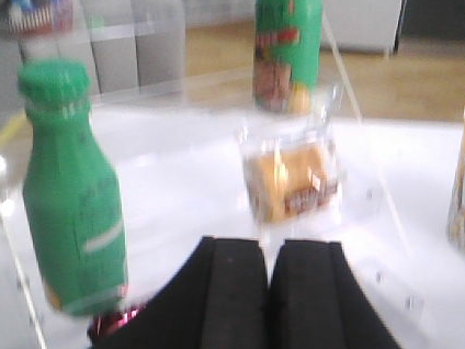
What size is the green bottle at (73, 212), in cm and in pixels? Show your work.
Physical size ~ 18.8 cm
Endpoints: (54, 60), (86, 313)
Apparent size = sqrt((86 - 54)**2 + (313 - 60)**2) = 255 px
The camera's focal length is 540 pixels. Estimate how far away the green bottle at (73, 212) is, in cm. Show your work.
Depth = focal length * physical size / apparent size = 540 * 18.8 / 255 = 39.8 cm
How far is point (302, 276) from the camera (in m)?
0.098
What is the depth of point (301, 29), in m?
0.493
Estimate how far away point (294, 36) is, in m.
0.495
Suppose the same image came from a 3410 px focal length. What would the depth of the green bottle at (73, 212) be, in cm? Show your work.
Depth = focal length * physical size / apparent size = 3410 * 18.8 / 255 = 251.4 cm
